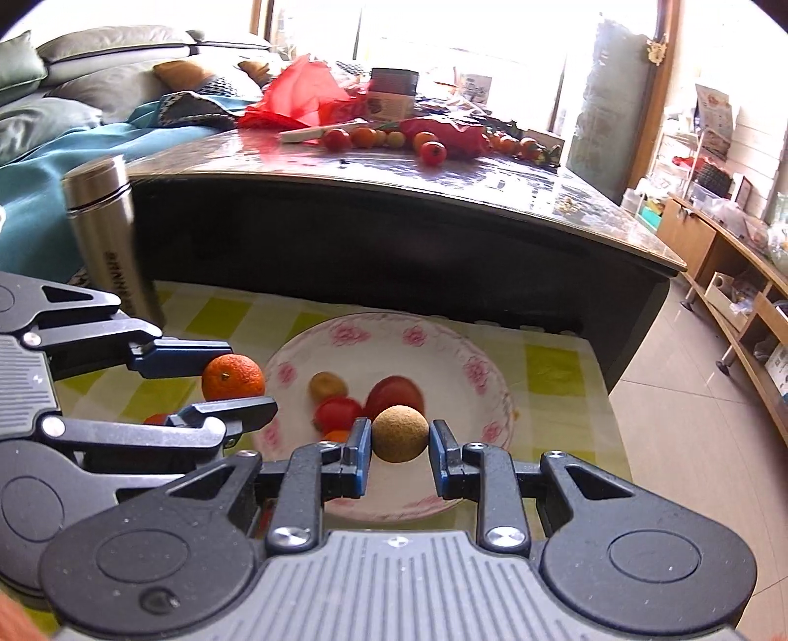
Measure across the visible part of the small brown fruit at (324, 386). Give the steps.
Physical span ~ 2.7 cm
Edges: (308, 392), (343, 381)
Span in pixels = sqrt((343 - 308)**2 + (392 - 381)**2) = 37 px
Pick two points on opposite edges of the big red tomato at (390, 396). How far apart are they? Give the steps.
Physical span ~ 3.7 cm
Edges: (366, 399), (423, 394)
Span in pixels = sqrt((423 - 366)**2 + (399 - 394)**2) = 57 px
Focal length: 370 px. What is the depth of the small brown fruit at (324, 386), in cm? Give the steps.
Depth = focal length * physical span / span in pixels = 370 * 2.7 / 37 = 27.0 cm
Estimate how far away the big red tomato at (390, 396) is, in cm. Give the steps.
Depth = focal length * physical span / span in pixels = 370 * 3.7 / 57 = 24.0 cm
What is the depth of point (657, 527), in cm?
4.9
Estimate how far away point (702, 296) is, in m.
1.01
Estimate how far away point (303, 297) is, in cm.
37.0
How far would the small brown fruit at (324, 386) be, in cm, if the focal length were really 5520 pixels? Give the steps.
Depth = focal length * physical span / span in pixels = 5520 * 2.7 / 37 = 402.8 cm
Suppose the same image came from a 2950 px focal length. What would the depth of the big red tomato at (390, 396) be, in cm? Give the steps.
Depth = focal length * physical span / span in pixels = 2950 * 3.7 / 57 = 191.5 cm
